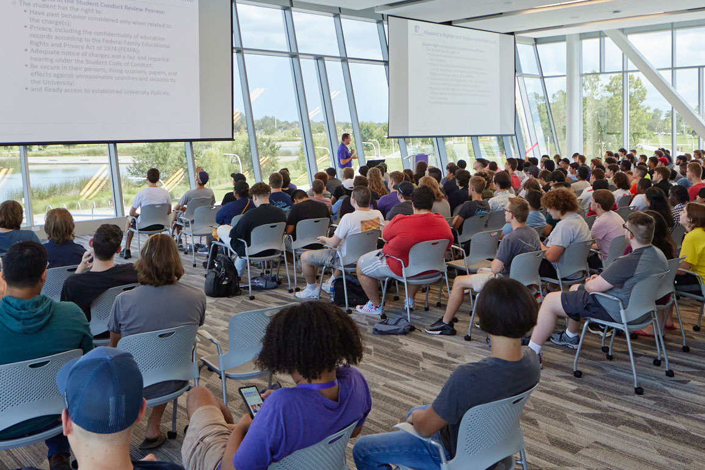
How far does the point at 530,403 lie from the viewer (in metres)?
4.35

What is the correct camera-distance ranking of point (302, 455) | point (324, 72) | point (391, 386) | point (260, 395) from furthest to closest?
1. point (324, 72)
2. point (391, 386)
3. point (260, 395)
4. point (302, 455)

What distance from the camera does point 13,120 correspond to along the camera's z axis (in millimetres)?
8836

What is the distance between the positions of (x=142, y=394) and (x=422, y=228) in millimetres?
4594

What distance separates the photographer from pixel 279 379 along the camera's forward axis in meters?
4.85

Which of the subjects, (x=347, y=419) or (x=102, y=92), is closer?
(x=347, y=419)

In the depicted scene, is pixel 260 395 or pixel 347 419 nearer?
pixel 347 419

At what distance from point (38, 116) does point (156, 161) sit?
297 centimetres

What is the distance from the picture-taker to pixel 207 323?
6149mm

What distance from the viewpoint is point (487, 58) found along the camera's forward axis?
1600 cm

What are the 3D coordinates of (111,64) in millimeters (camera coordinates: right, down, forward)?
(-3621, -2565, 9522)

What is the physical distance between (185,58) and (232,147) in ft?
8.63

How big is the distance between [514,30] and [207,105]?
9.26m

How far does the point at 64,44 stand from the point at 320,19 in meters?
6.21

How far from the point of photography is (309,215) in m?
7.21

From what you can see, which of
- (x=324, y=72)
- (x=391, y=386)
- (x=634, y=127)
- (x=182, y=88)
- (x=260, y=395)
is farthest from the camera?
(x=634, y=127)

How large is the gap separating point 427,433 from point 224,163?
10780 mm

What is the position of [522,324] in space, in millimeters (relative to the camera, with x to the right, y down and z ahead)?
(686, 357, 2602)

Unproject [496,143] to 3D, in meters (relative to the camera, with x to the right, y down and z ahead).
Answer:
(4.27, -2.72, 18.94)

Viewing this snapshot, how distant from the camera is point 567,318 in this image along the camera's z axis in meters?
5.50

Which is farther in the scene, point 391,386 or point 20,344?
point 391,386

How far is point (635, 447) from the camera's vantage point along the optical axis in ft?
12.4

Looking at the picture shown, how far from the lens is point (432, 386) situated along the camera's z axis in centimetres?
465
